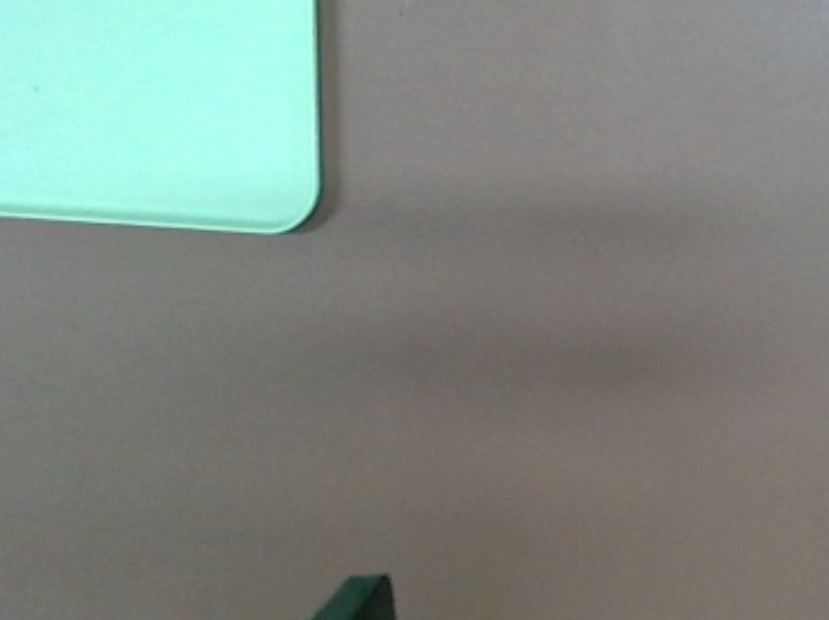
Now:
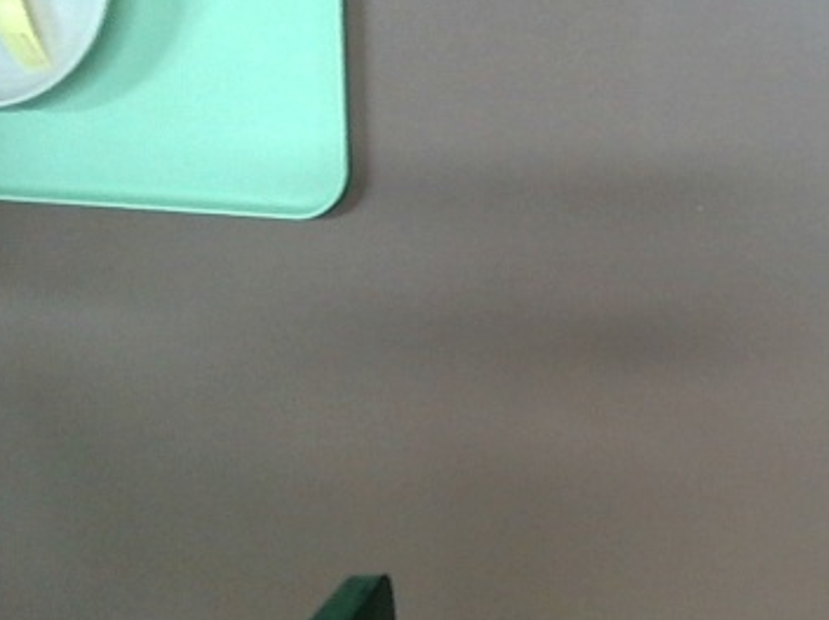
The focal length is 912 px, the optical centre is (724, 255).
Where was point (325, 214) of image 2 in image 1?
[294, 229]
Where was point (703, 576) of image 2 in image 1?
[672, 587]
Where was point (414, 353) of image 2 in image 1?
[384, 368]
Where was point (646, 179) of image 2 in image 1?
[616, 195]
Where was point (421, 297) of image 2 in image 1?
[391, 311]
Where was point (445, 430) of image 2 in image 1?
[414, 445]
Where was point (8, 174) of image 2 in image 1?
out of view
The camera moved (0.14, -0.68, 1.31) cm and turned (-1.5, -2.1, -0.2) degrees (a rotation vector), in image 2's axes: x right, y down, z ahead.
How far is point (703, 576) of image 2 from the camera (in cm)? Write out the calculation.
Match in image 1: (672, 587)
Lens distortion: small
With the camera's turn undone = (672, 587) rotated by (1.5, 2.1, 0.2) degrees = (705, 560)
Parallax in y = 560 - 576 = -16 px
Pixels from centre = 560 - 255 = 305 px
Depth = (focal length * move down - pixels from centre * move ahead) / parallax = (912 * (-0.68) - 305 * 1.31) / (-16) = (-620.16 - 399.55) / (-16) = -1019.71 / (-16) = 63.7 cm
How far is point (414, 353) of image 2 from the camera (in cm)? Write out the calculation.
Match in image 1: (384, 368)
Lens distortion: small
With the camera's turn undone = (384, 368) rotated by (1.5, 2.1, 0.2) degrees = (422, 341)
Parallax in y = 341 - 353 = -12 px
Pixels from centre = 341 - 255 = 86 px
Depth = (focal length * move down - pixels from centre * move ahead) / parallax = (912 * (-0.68) - 86 * 1.31) / (-12) = (-620.16 - 112.66) / (-12) = -732.82 / (-12) = 61.1 cm
